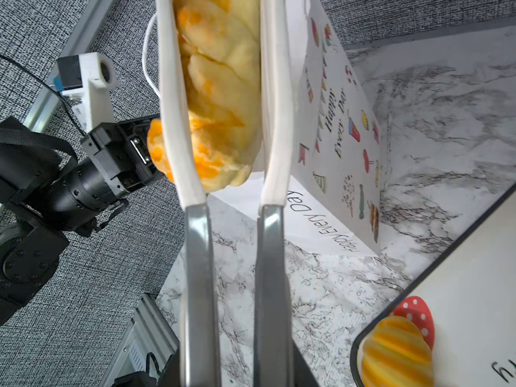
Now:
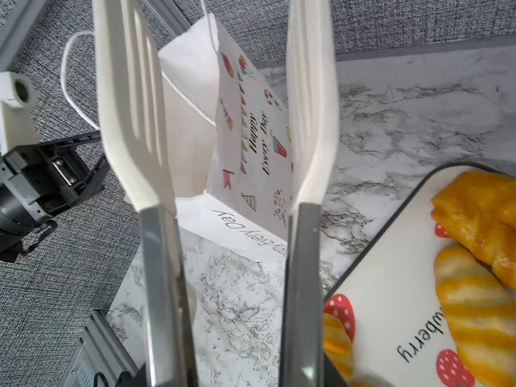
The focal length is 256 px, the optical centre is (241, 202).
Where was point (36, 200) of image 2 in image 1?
[117, 175]
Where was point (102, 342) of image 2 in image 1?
[152, 324]
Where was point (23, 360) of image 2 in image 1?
[83, 332]
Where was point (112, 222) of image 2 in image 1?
[164, 209]
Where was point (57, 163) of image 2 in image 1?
[134, 142]
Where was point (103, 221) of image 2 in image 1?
[156, 208]
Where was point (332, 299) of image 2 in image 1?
[406, 301]
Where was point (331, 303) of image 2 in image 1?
[404, 305]
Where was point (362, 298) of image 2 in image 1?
[443, 303]
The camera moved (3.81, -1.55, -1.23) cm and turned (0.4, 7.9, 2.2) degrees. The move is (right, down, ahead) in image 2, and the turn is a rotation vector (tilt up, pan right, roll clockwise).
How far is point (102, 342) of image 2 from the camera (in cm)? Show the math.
Match in image 1: (152, 324)
Lens distortion: small, but non-square pixels can throw off triangulation
Depth by eye: about 62.4 cm
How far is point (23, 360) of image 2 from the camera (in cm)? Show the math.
Match in image 1: (83, 332)
Lens distortion: small, but non-square pixels can throw off triangulation
Depth by eye: about 60.0 cm
